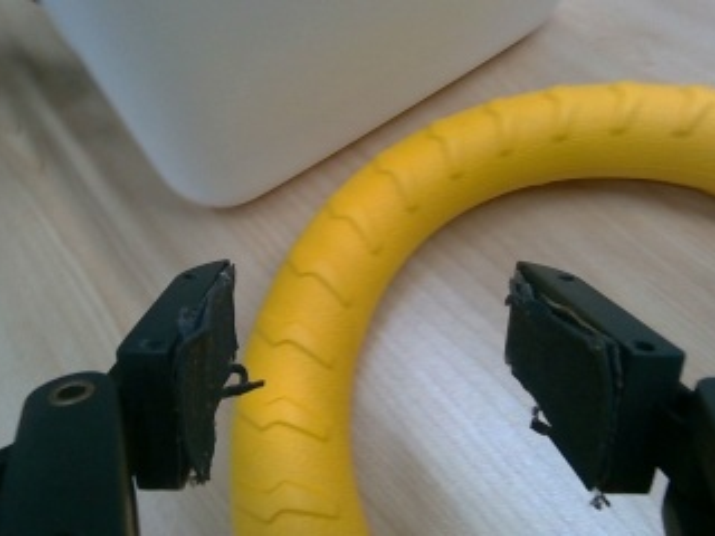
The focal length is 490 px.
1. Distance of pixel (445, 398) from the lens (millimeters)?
That's 187 mm.
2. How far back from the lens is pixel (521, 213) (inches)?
It's about 8.9 in away.
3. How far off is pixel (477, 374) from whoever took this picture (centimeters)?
Roughly 19.2 cm from the viewpoint.
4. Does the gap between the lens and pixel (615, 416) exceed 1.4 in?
yes
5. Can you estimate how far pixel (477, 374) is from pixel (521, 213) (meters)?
Around 0.079 m, point to point.
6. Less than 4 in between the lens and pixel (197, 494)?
no
